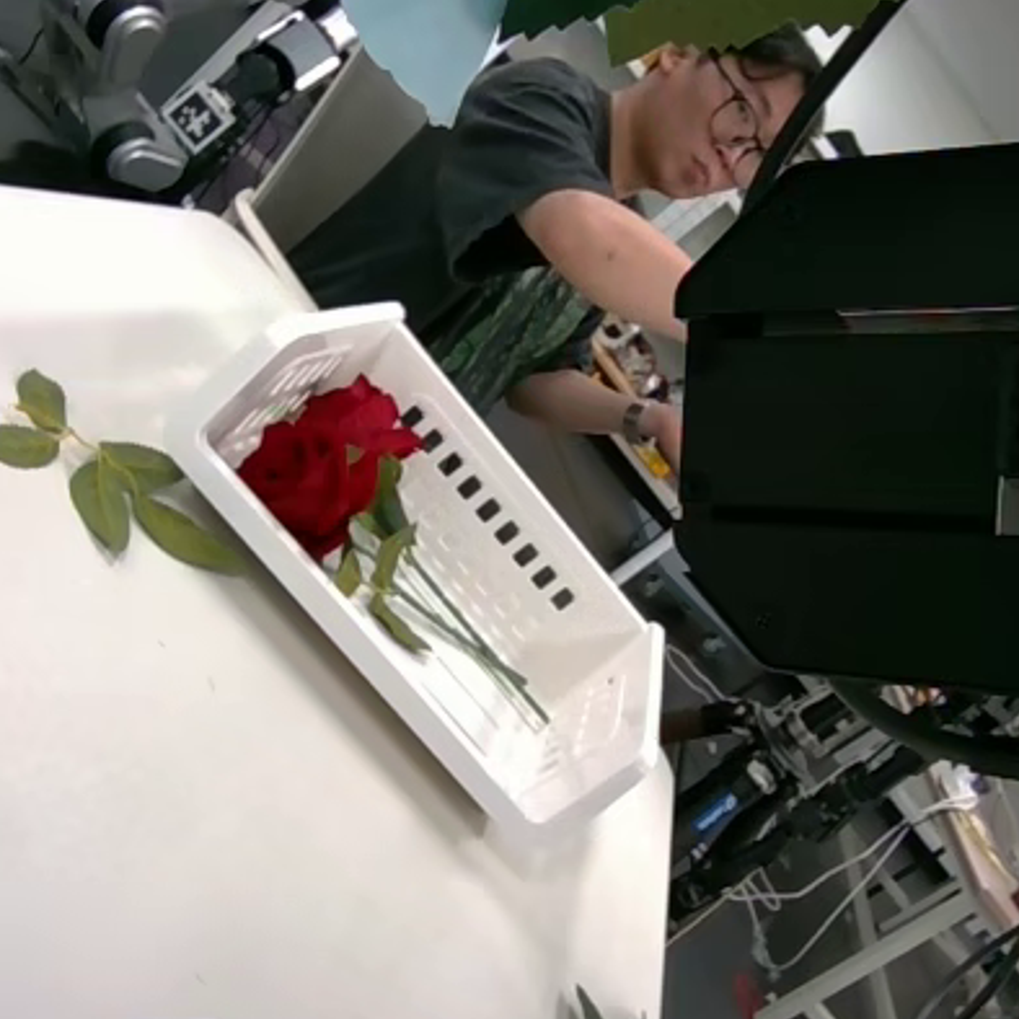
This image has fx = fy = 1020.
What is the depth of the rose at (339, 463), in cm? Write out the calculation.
Physical size ≈ 7.0 cm
Edges: (294, 419), (373, 497)
Size in pixels = √((373 − 294)² + (497 − 419)²) = 111 px
Distance from the camera = focal length × physical size / size in pixels = 1020 × 7.0 / 111 = 64.3 cm
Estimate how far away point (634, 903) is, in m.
0.80
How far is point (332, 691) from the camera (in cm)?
62.8
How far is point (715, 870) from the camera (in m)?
1.23
